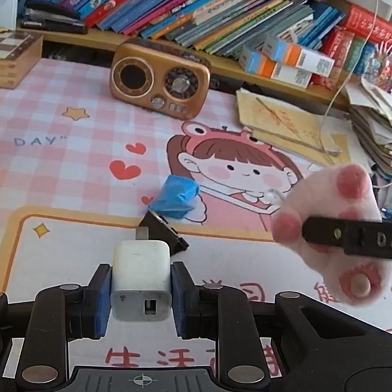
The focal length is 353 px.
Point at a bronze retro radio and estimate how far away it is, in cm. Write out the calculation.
Location: (160, 83)
Edge pixels: (111, 65), (206, 98)
Size in the image = √((206 - 111)² + (98 - 65)²) = 101 px
Physical size ≈ 13.7 cm
Depth = focal length · physical size / size in the image = 353 · 13.7 / 101 = 47.9 cm
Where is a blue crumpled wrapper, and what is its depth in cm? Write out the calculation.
Location: (179, 193)
Edge pixels: (161, 188), (193, 209)
Size in the image = √((193 - 161)² + (209 - 188)²) = 38 px
Physical size ≈ 3.6 cm
Depth = focal length · physical size / size in the image = 353 · 3.6 / 38 = 33.4 cm
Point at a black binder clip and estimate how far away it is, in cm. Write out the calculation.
Location: (160, 229)
Edge pixels: (144, 216), (179, 251)
Size in the image = √((179 - 144)² + (251 - 216)²) = 49 px
Physical size ≈ 4.3 cm
Depth = focal length · physical size / size in the image = 353 · 4.3 / 49 = 31.0 cm
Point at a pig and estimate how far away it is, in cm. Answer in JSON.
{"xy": [339, 205], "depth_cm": 20.5}
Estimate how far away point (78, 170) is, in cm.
35.7
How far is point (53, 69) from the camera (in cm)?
53.6
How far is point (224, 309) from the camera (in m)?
0.086
